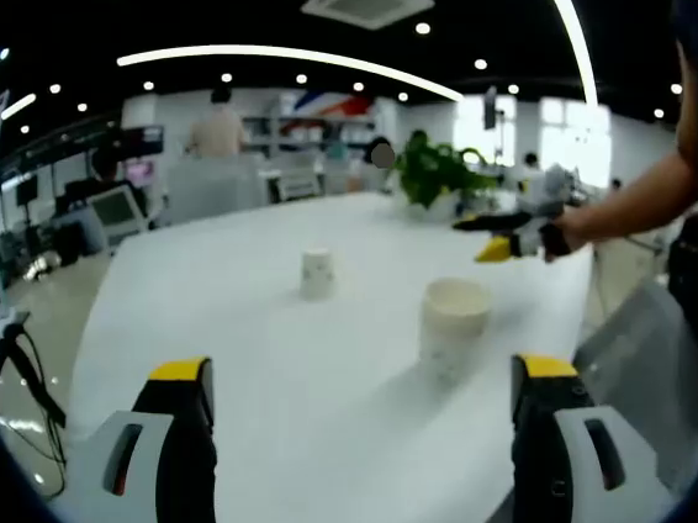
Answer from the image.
**If pixel size alone were used to judge real size, would that method overestimate or underestimate the cup relative to the plant?**
overestimate

**If a person described the cup as being to the left of the plant here, did they make an error?**
no

**Counting objects from the left edge of the photo, would the plant be counted before the cup?**
no

**If rows were numbered upward starting from the bottom edge, which of the plant or the cup would be in a higher-numbered row?**
the plant

